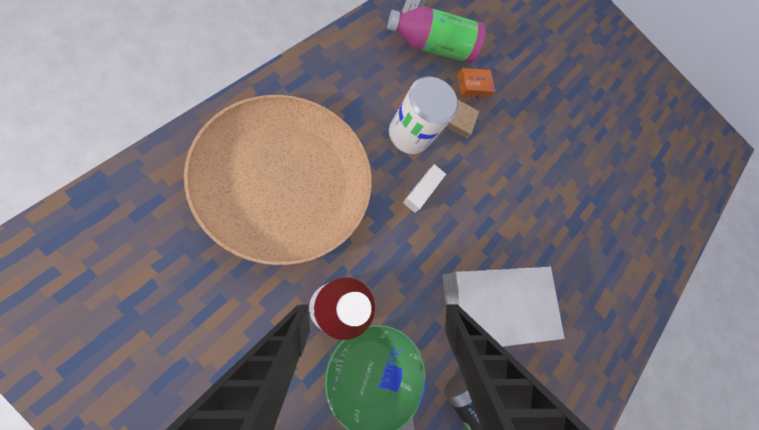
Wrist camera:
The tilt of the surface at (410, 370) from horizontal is 60 deg.
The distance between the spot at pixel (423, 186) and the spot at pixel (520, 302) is 22.3 cm.
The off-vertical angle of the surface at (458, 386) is 0 deg.
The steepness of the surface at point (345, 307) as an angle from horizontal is 1 deg.
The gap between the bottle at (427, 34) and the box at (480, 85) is 1.3 cm.
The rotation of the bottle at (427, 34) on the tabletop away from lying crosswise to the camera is 4 deg.
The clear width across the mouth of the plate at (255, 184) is 24.1 cm.
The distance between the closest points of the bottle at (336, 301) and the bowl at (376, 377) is 0.4 cm.
